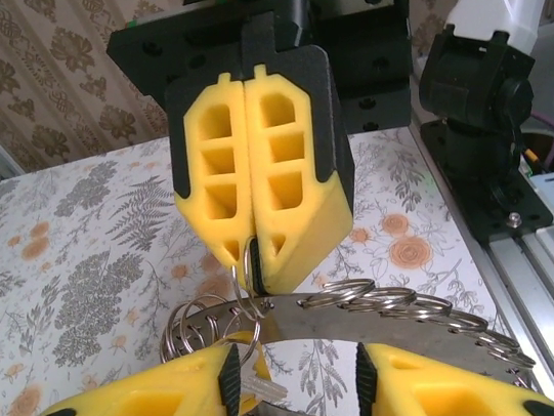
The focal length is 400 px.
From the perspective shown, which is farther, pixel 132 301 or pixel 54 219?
pixel 54 219

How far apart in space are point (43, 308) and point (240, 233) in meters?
0.45

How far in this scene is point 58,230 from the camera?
576mm

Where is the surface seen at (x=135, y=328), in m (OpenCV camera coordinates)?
(-0.144, 0.123, 0.409)

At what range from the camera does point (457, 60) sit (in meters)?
0.34

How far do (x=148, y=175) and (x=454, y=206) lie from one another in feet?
1.43

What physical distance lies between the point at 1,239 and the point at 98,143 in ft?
0.81

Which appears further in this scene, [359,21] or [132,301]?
[132,301]

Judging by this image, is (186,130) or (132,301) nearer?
(186,130)

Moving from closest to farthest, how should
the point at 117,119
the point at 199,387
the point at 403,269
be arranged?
the point at 199,387
the point at 403,269
the point at 117,119

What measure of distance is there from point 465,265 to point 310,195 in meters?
0.30

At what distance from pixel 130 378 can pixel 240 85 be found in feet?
0.27

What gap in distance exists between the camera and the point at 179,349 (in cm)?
11.9

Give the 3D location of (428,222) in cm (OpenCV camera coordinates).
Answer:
(15.5, 1.5, 40.1)

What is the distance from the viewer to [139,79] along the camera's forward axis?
14.8 cm

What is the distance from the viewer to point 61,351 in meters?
0.41

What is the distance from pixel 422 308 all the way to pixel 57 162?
2.770 ft

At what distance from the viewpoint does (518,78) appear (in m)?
0.32

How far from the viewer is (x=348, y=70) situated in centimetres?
14.6

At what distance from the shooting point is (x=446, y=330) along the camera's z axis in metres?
0.11

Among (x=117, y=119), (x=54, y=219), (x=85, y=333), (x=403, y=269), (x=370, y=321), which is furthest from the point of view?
(x=117, y=119)

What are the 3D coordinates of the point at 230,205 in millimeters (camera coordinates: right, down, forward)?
(-14, -1, 125)

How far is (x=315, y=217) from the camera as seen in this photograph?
111mm
